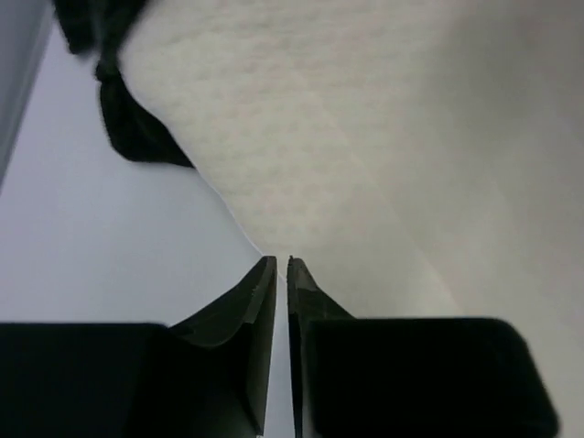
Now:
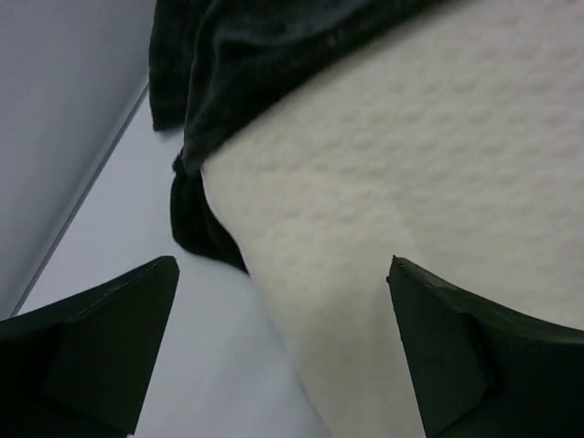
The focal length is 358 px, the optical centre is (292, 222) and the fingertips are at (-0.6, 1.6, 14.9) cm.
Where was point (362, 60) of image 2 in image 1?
out of view
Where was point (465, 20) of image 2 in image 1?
out of view
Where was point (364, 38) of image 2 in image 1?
out of view
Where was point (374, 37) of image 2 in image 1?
out of view
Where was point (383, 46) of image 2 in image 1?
out of view
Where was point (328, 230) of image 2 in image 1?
[232, 83]
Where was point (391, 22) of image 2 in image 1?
out of view
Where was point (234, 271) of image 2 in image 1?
[179, 170]
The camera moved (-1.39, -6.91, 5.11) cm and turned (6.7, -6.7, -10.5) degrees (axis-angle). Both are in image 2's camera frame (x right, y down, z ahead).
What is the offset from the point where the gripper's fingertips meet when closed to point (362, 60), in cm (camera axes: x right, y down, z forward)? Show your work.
Match in image 1: out of view, so can't triangulate
Depth ≈ 18.2 cm
Right of the camera = (x - centre x) * depth / focal length = (362 - 292) * 18.2 / 358 = 3.6 cm
Down from the camera = (y - centre y) * depth / focal length = (60 - 222) * 18.2 / 358 = -8.2 cm
From the fingertips = (right, down, depth) - fingertips = (3.6, -8.2, 18.2) - (-0.6, 1.6, 14.9) = (4.2, -9.8, 3.3) cm
If I closed now, would that point be between the fingertips? no
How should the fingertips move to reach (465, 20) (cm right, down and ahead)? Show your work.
Match in image 1: out of view, so can't triangulate
Depth ≈ 16.6 cm
Right of the camera ≈ 8.2 cm
Down from the camera ≈ -9.5 cm
From the fingertips = (right, down, depth) - fingertips = (8.2, -9.5, 16.6) - (-0.6, 1.6, 14.9) = (8.8, -11.1, 1.7) cm
If I closed now, would that point be between the fingertips? no
